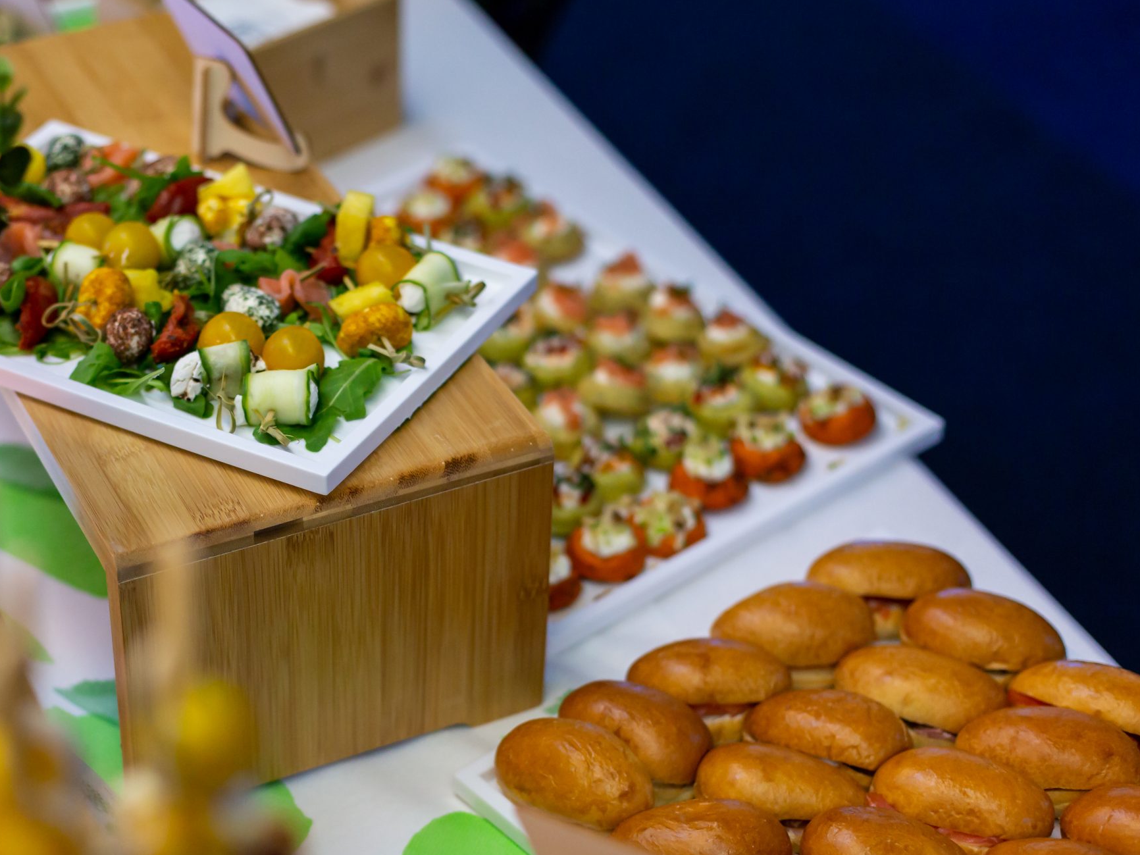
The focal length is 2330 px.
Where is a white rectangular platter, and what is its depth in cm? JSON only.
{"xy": [762, 499], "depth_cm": 119.8}
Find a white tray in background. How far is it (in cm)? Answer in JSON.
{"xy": [243, 443], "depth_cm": 95.9}
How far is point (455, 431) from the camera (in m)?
0.993
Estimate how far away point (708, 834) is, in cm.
93.3
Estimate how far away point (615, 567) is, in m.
1.136
